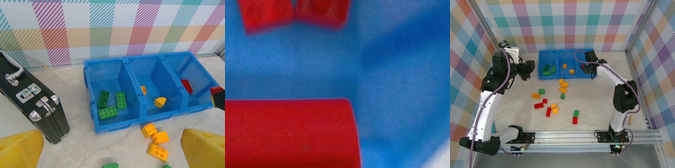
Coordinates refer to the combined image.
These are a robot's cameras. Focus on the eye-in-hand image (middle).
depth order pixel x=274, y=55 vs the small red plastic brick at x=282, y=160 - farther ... pixel x=274, y=55
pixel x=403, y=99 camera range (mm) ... 169
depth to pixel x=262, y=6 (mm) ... 200
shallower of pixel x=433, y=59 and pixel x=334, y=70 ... pixel x=433, y=59
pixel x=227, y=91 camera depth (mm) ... 209
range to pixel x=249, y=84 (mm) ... 212
